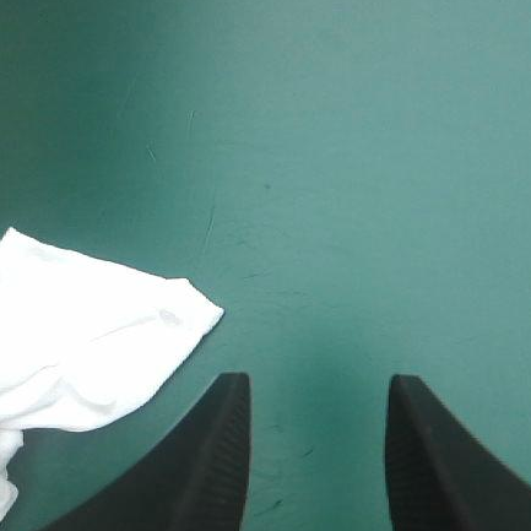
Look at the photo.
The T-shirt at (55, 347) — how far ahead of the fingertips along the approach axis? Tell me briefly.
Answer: The T-shirt at (55, 347) is 20.5 centimeters ahead.
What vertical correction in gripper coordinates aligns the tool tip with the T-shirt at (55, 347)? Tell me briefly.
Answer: The gripper should go 9.8 centimeters down.
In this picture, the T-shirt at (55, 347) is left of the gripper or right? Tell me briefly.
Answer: Confirmed: left.
